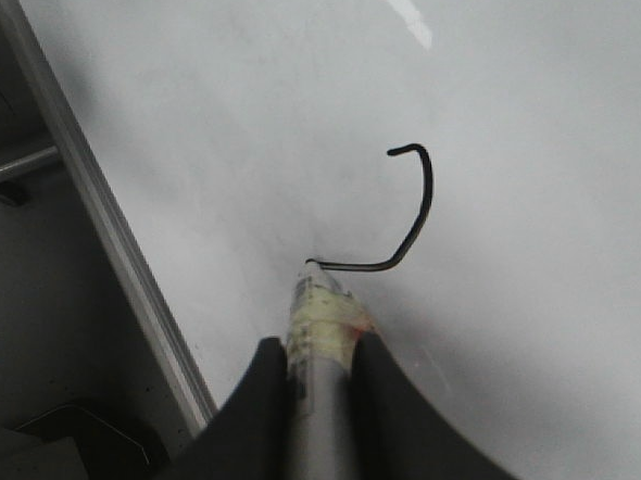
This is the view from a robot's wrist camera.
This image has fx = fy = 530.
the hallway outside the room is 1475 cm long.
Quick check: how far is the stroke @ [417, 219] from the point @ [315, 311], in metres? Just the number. 0.069
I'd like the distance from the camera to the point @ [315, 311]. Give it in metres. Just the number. 0.120
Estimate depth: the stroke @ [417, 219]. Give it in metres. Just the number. 0.176
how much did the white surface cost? i can't tell its price from a photo.
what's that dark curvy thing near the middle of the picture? a thin black hooked line
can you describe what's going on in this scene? a gripper with dark jaws and a pale, blurry tip reaches in from the bottom over a smooth white surface. a thin black hooked line sits on the surface just past the tip. on the left there's a metallic-looking edge with a dark grey area beyond it.
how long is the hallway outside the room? the hallway is 1475 cm long.
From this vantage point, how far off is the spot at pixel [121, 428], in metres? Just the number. 1.060
